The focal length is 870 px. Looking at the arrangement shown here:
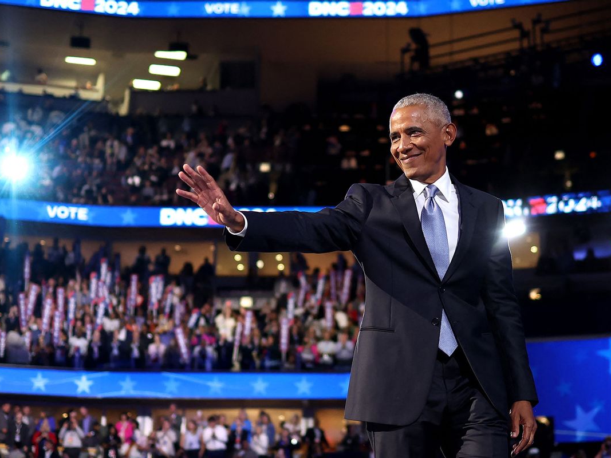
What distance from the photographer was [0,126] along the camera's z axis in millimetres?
19212

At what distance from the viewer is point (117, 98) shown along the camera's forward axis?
23581 mm

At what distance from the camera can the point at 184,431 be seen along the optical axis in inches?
566

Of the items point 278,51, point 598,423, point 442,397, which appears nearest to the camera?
point 442,397

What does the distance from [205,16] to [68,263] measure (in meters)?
7.14

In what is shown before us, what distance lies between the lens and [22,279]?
16.6 m

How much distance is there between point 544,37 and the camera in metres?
21.7

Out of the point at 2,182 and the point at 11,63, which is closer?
the point at 2,182

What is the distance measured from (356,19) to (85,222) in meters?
8.01

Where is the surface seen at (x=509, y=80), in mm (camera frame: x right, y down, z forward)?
(4166, -3036, 17798)

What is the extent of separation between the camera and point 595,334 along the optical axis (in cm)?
1375

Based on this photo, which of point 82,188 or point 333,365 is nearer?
point 333,365

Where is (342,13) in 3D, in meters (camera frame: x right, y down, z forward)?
(0.88, -5.08, 20.54)

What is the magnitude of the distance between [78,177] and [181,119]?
3.79m

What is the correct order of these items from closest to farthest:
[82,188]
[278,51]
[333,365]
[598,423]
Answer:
[598,423]
[333,365]
[82,188]
[278,51]

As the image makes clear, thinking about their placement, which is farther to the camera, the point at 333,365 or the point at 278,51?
the point at 278,51

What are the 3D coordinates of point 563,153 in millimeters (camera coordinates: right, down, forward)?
(4735, -1394, 15999)

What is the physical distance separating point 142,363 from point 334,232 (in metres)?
13.6

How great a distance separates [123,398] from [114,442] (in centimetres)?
406

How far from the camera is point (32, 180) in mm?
18286

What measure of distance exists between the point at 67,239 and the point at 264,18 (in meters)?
7.24

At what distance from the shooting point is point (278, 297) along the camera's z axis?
16893 millimetres

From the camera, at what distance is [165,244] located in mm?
22216
